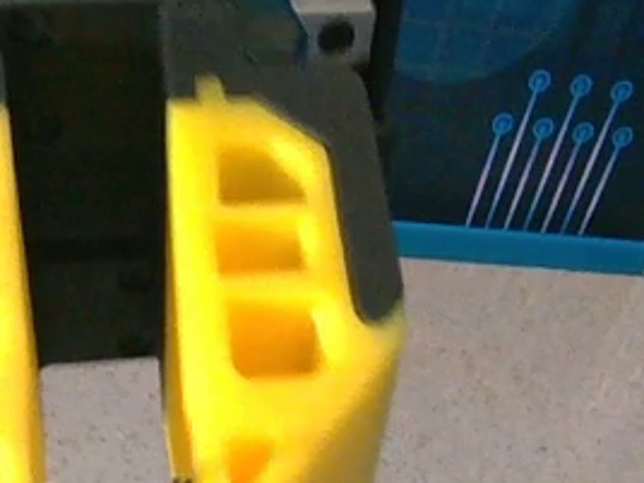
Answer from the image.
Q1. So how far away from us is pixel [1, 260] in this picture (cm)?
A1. 10.3

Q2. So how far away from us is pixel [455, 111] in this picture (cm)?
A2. 81.1

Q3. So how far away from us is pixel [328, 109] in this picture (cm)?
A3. 12.6

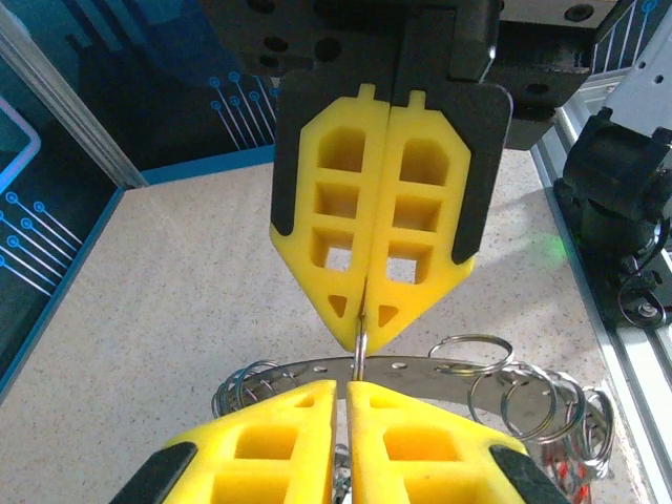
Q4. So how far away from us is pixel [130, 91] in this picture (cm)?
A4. 69.1

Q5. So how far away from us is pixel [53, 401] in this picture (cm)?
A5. 50.5

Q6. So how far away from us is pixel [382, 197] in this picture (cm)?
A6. 9.4

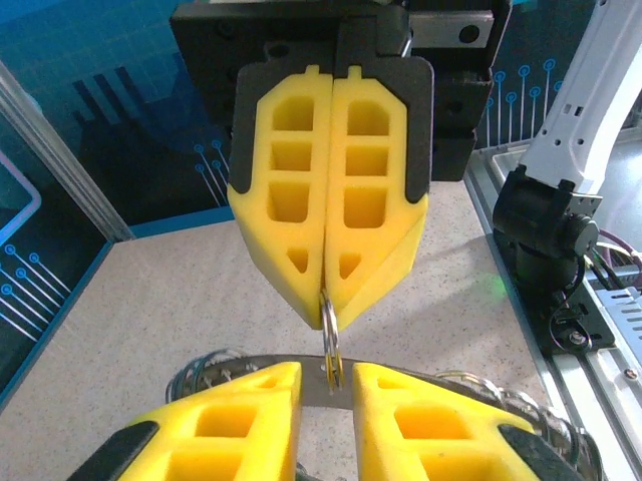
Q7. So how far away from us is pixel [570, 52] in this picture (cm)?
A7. 58.4

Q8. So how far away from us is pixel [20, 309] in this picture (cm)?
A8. 64.5

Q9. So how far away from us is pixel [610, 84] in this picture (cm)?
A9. 32.0

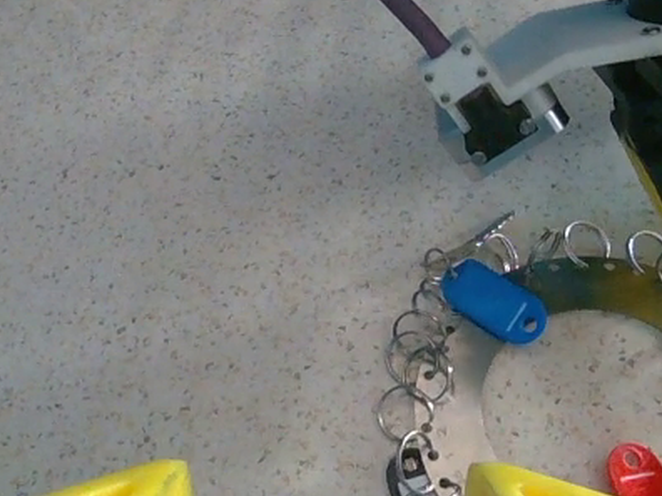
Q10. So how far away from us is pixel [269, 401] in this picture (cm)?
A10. 28.2

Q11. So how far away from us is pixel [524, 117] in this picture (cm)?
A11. 21.7

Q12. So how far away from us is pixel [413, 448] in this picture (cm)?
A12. 26.1

